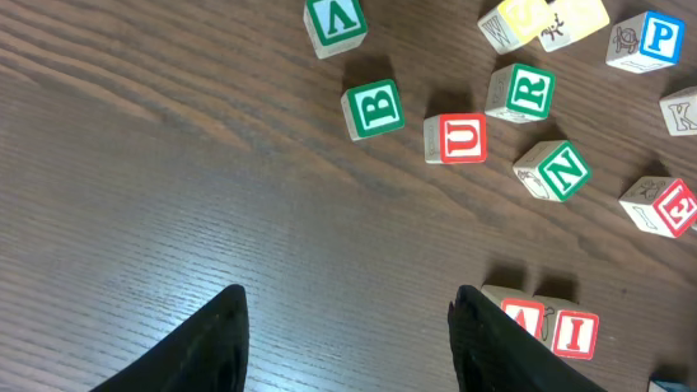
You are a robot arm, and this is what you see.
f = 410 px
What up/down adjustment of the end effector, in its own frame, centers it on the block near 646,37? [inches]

1.1 inches up

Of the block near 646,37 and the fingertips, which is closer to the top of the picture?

the block near 646,37

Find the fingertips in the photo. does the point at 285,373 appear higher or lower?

lower

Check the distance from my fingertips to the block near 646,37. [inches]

11.5 inches

